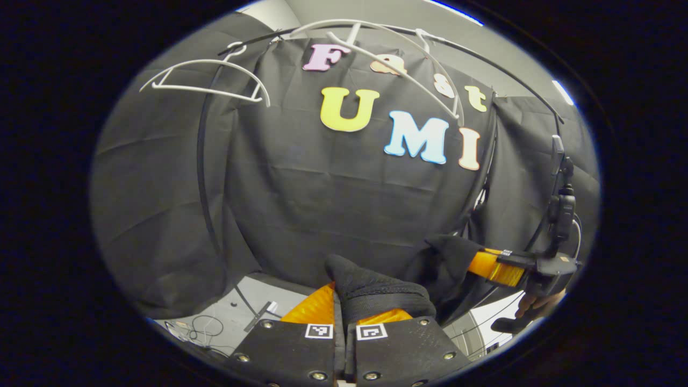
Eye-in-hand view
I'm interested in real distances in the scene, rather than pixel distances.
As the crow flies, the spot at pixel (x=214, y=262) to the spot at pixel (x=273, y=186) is 70.9 cm.
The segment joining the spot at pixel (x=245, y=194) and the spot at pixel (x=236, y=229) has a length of 30.7 cm.
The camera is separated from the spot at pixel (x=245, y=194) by 93.6 cm.
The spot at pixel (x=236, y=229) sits 99.3 cm from the camera.
